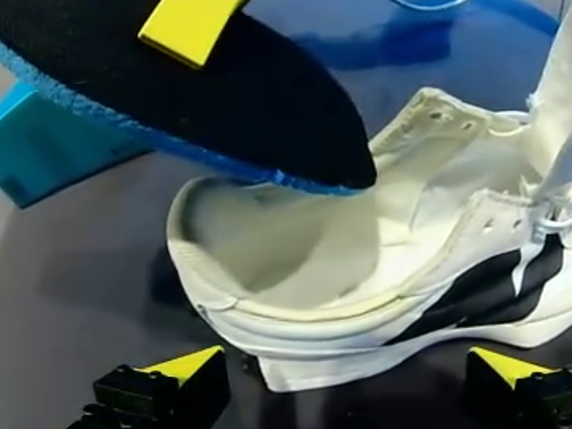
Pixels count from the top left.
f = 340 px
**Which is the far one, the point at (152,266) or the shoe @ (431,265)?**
point at (152,266)

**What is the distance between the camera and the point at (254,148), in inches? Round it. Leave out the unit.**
3

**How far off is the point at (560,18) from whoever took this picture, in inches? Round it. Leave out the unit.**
56

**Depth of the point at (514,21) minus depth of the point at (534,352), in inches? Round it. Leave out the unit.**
10

